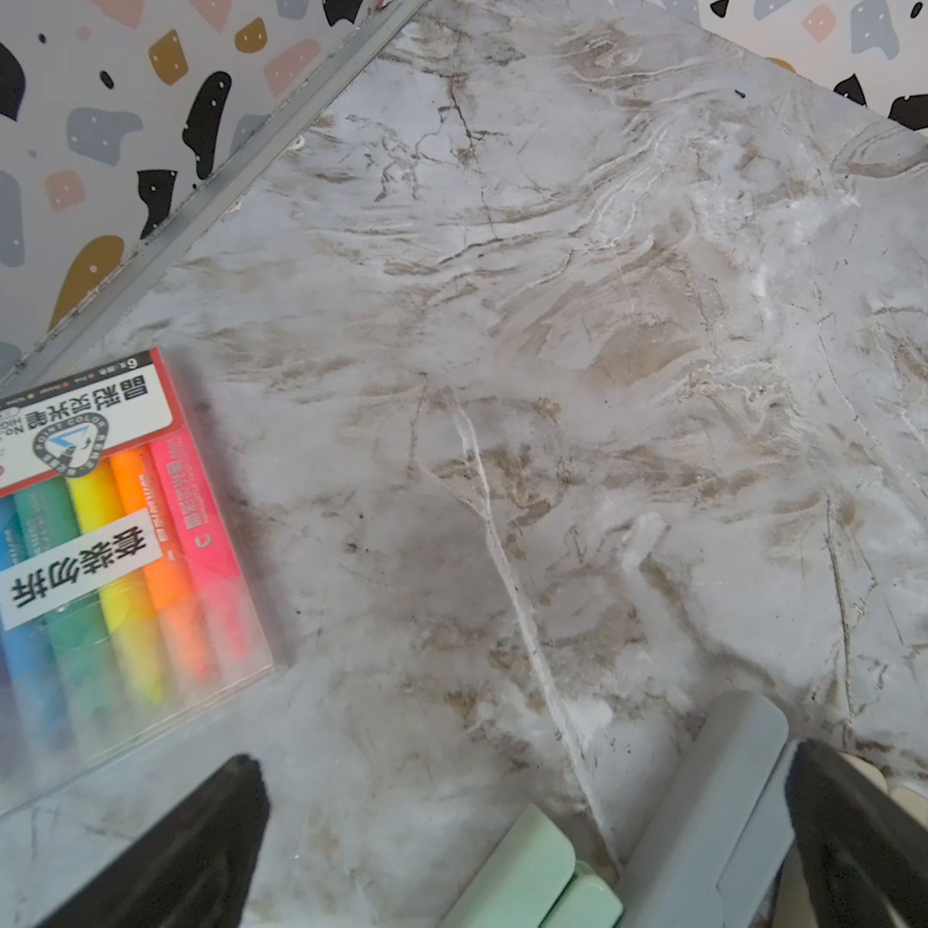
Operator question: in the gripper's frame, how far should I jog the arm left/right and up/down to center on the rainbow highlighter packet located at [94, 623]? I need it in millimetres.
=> Left: 145 millimetres; down: 33 millimetres.
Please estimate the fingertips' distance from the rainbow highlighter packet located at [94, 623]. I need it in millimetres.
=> Around 167 millimetres.
